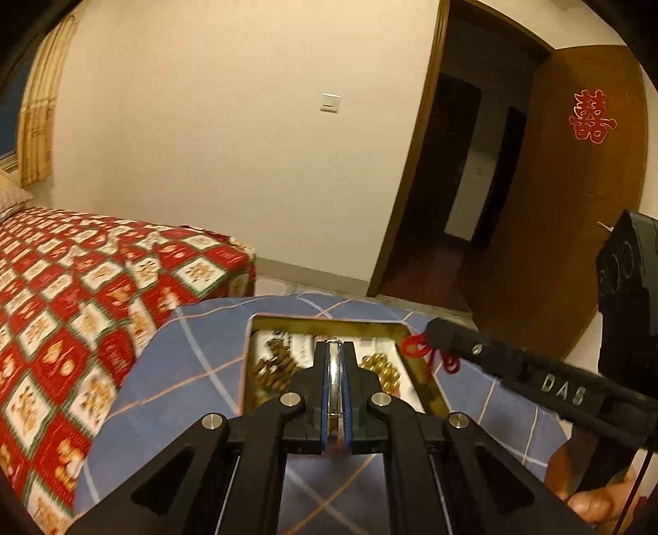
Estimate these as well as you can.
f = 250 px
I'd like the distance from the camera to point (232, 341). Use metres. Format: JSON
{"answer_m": 0.286}

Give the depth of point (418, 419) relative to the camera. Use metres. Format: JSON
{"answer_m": 0.067}

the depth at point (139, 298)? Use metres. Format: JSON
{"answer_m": 0.291}

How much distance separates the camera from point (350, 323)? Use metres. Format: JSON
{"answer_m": 0.301}

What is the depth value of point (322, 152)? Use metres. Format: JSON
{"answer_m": 1.150}

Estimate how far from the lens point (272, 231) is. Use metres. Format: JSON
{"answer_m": 1.387}

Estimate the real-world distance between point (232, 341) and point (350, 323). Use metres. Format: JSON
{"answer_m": 0.145}

